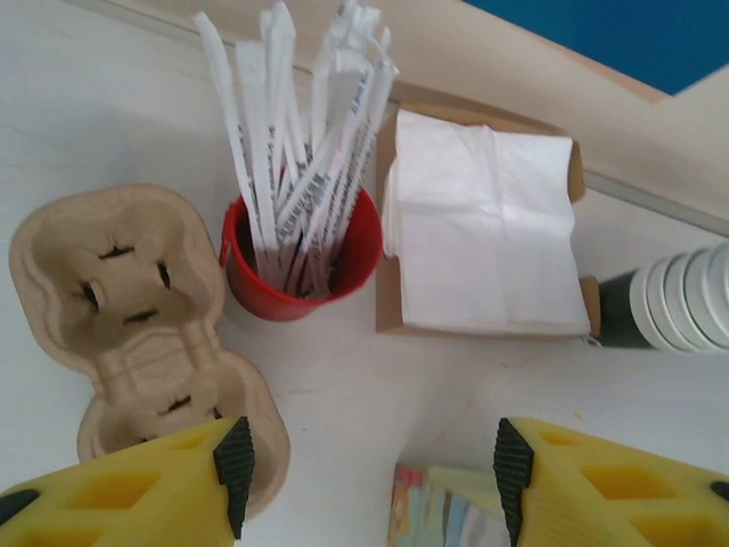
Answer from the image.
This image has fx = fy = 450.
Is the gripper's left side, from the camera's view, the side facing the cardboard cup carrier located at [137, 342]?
Yes.

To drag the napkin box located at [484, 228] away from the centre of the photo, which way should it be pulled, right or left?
Right.

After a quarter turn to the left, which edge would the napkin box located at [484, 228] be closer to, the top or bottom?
Top.

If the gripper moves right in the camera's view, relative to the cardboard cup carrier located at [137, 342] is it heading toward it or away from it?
Away from it.

